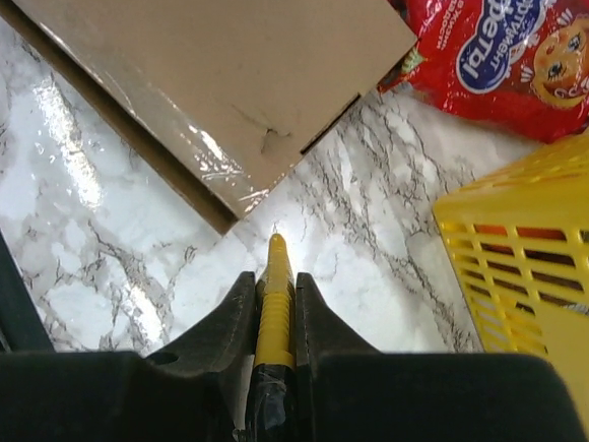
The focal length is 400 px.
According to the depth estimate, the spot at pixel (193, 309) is 327 millimetres from the camera.
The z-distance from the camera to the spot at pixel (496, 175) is 331 millimetres.
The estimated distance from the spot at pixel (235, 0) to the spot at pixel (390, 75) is 128 millimetres.
